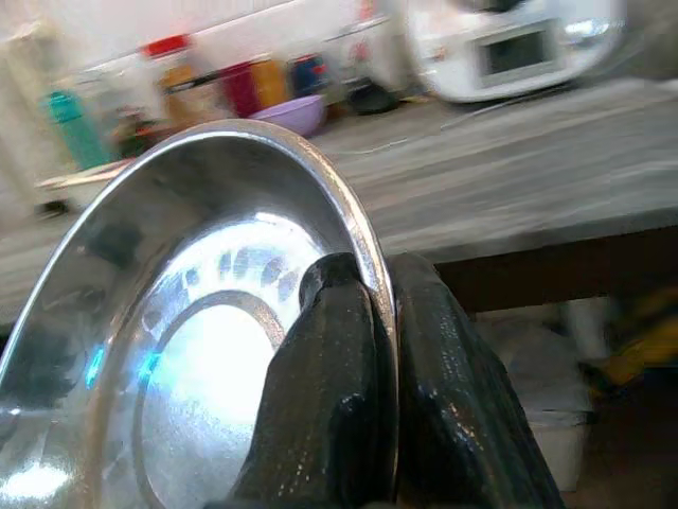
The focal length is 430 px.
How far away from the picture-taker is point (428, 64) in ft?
2.160

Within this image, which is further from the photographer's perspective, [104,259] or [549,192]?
[549,192]

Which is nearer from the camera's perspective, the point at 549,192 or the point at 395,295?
the point at 395,295

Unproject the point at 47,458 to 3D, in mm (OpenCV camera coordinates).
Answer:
(-105, 76, 155)

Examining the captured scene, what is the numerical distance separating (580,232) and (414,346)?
283 millimetres

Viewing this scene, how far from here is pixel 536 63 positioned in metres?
0.602

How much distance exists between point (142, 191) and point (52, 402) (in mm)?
87

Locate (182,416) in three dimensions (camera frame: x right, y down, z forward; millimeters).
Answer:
(-54, 58, 148)

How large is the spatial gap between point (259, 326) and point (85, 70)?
1116 millimetres

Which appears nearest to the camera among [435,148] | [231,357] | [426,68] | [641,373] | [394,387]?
[394,387]

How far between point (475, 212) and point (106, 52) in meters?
0.986

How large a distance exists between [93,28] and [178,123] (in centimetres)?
29.2

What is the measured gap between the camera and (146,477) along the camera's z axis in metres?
0.149

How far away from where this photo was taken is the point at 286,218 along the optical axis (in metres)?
0.148

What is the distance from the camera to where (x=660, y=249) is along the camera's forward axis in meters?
0.304

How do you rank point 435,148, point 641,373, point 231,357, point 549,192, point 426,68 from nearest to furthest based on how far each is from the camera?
point 231,357 < point 549,192 < point 435,148 < point 426,68 < point 641,373

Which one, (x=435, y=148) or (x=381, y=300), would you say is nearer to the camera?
(x=381, y=300)

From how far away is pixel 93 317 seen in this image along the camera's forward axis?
6.83 inches

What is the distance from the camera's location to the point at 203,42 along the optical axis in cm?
94.1

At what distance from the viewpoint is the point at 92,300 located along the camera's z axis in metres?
0.172

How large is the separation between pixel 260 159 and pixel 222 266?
0.161ft

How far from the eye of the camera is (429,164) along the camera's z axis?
1.570ft

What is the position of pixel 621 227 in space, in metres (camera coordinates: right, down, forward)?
(0.192, -0.014, 0.294)
